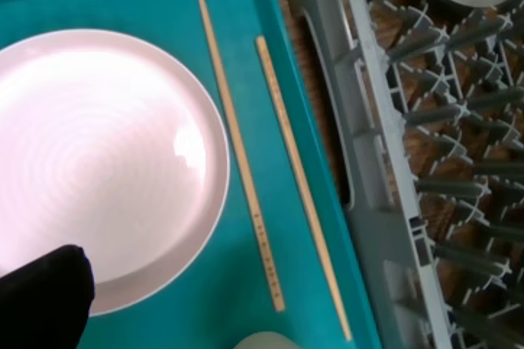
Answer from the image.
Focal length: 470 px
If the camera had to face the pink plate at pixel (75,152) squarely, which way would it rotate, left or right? left
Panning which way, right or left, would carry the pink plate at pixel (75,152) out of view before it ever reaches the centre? right
